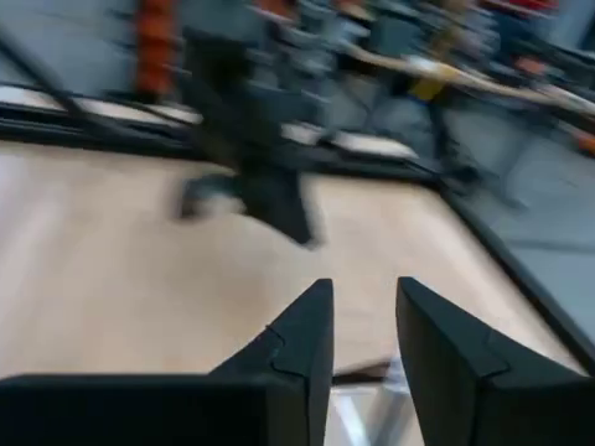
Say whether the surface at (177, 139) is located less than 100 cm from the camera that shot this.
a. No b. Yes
b
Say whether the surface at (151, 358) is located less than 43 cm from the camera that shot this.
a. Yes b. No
a
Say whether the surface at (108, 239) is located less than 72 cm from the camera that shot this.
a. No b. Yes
b
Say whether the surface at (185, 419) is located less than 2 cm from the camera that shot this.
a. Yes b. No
b
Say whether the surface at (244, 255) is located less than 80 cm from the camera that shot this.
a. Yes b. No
a
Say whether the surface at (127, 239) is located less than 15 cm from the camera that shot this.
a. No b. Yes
a
